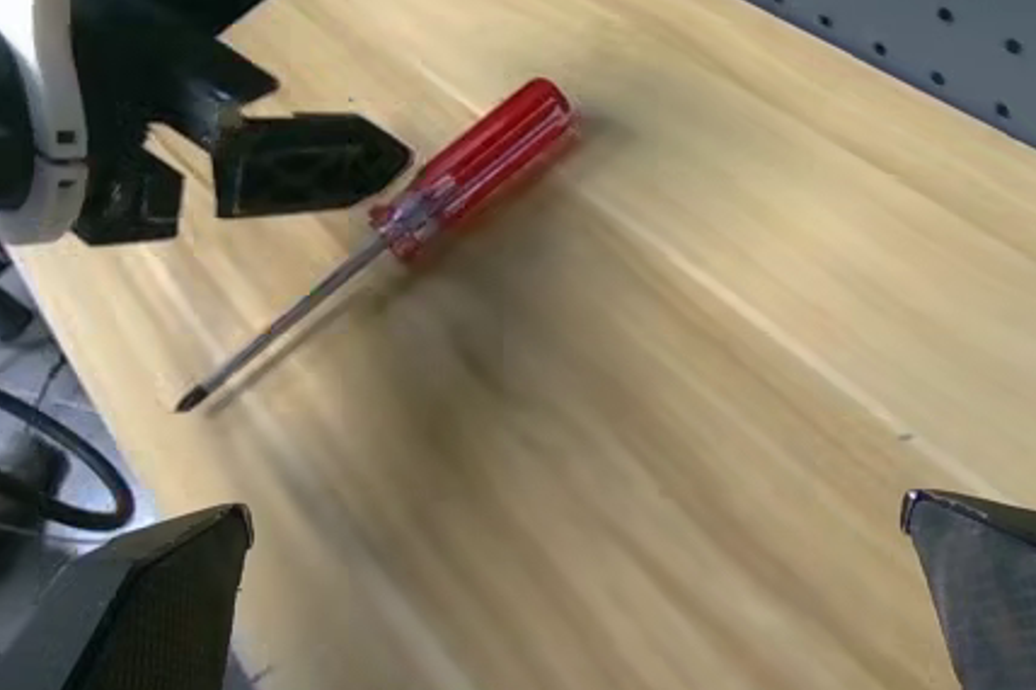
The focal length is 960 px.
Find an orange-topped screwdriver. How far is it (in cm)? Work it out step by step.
Location: (521, 134)
Edge pixels: (178, 406), (565, 100)
Size in the image = sqrt((565 - 178)^2 + (406 - 100)^2) = 493 px
Real size: about 17.9 cm
Depth = focal length * real size / size in the image = 960 * 17.9 / 493 = 34.9 cm
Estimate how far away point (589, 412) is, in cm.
29.5
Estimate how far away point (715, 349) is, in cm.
29.1
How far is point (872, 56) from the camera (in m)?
0.323
